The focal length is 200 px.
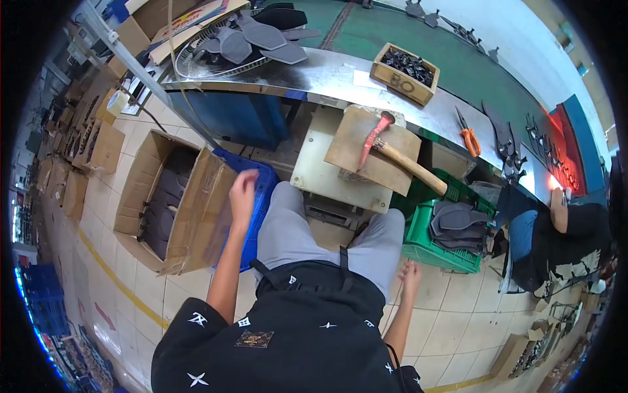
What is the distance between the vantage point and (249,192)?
475mm

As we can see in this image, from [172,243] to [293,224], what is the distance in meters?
0.376

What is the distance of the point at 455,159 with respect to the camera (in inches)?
52.37

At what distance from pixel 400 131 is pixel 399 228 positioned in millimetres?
358

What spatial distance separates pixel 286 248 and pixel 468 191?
28.77 inches

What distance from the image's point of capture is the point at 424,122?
1.499 feet

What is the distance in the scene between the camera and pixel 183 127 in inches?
51.12

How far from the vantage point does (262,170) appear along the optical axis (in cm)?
93.3

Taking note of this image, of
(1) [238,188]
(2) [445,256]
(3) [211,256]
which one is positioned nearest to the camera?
(1) [238,188]

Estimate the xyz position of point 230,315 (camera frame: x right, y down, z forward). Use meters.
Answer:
(-0.193, 0.248, 0.361)

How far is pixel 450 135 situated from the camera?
17.82 inches

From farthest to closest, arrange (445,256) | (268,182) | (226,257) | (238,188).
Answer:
(268,182)
(445,256)
(238,188)
(226,257)

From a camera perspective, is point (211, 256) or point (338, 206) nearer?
point (211, 256)

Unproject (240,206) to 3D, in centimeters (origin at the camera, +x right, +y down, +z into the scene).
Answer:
(-18.1, 0.9, 44.7)

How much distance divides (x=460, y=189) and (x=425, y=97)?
0.428 m

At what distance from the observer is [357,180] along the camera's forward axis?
1.736ft

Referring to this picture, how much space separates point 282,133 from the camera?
1.043m

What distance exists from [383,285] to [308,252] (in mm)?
229

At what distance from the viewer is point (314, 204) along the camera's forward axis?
108.2 cm

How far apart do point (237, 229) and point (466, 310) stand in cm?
169.1

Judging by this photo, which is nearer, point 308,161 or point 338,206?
point 308,161

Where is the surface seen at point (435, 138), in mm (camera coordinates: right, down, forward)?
(489, -269, 708)

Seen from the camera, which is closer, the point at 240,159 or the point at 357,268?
the point at 357,268
